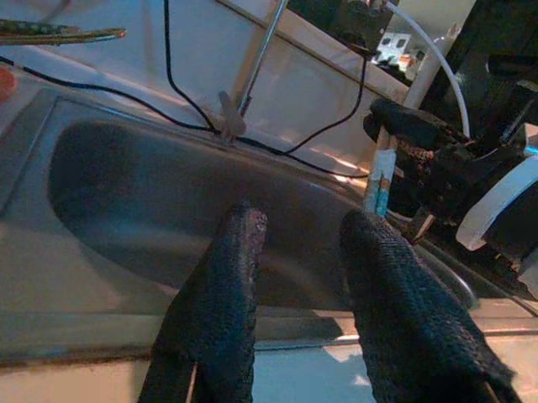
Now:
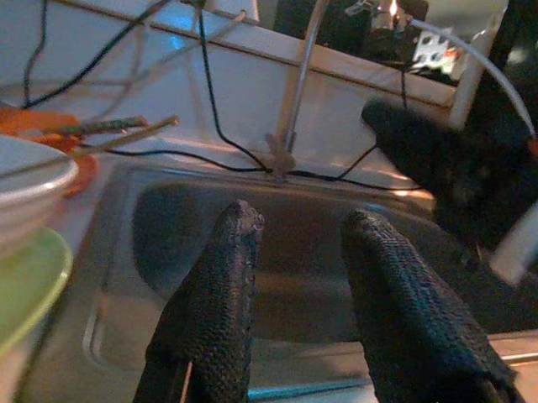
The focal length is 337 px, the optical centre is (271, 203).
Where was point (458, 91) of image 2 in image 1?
[411, 90]
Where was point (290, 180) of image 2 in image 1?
[238, 145]
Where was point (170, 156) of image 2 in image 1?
[109, 95]
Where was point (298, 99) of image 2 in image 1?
[259, 62]
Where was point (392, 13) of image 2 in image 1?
out of view
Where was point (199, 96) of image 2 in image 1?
[152, 34]
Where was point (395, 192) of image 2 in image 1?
[336, 177]
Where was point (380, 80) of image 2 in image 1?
[342, 62]
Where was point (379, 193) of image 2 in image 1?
[322, 175]
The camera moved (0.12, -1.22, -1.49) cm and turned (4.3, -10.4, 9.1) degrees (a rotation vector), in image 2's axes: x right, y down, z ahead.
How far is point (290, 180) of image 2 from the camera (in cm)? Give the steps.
Match in image 1: (238, 145)
Lens distortion: small
Without the rotation = (238, 145) rotated by (-4.3, 10.4, -9.1) degrees = (292, 172)
Disparity in y = 172 - 180 = -8 px, too small to triangulate
Depth ≈ 62.2 cm
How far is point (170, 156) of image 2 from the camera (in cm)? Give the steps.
Match in image 1: (109, 95)
Lens distortion: small
Without the rotation = (109, 95) rotated by (-4.3, 10.4, -9.1) degrees = (169, 148)
Disparity in y = 148 - 156 = -8 px, too small to triangulate
Depth ≈ 56.2 cm
